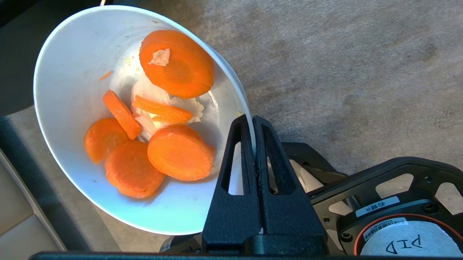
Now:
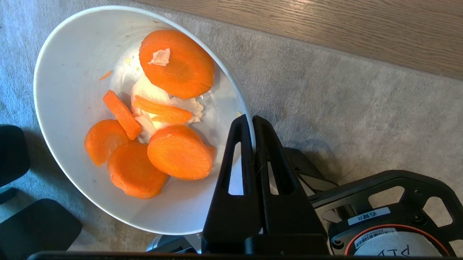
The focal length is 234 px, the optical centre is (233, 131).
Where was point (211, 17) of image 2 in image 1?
out of view
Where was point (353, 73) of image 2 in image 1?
[387, 37]
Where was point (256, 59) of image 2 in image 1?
[280, 32]
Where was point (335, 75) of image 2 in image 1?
[368, 41]
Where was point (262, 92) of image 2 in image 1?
[288, 68]
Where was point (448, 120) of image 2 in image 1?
out of view
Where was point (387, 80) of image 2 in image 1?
[427, 41]
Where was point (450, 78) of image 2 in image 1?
out of view
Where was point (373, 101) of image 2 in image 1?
[412, 66]
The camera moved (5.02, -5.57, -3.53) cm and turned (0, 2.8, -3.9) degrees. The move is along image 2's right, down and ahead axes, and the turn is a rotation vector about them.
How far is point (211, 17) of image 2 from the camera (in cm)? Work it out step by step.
Same point in image 1: out of view, so can't triangulate
Depth by eye ≈ 68.6 cm
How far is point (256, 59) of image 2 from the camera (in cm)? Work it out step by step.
Same point in image 1: (280, 32)
Lens distortion: small
With the camera's turn undone = (280, 32) rotated by (0, -2.8, 3.9) degrees = (275, 36)
Shift in y = 36 − 59 = -23 px
Pixels from centre = 36 − 131 = -95 px
Depth = (focal length × move down − pixels from centre × move ahead) / shift = (234 × (-5.57) − (-95) × (-3.53)) / (-23) = (-1303.38 − 335.35) / (-23) = -1638.73 / (-23) = 71.2 cm
